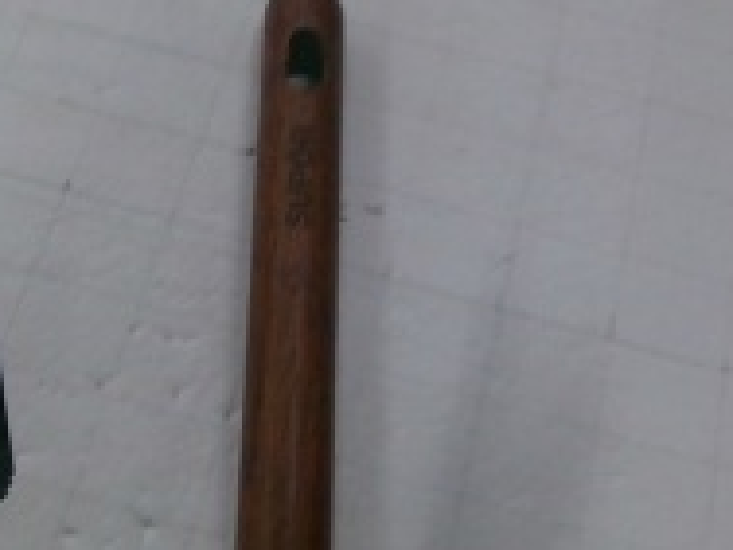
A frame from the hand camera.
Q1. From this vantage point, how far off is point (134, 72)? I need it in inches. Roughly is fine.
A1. 7 inches

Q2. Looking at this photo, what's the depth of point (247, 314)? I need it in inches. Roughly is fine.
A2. 7 inches

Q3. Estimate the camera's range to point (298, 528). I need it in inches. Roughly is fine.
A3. 6 inches

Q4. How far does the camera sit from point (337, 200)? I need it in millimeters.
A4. 176 millimeters

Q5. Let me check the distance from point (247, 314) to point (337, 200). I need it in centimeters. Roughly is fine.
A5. 3 centimeters

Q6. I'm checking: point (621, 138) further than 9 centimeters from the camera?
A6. yes

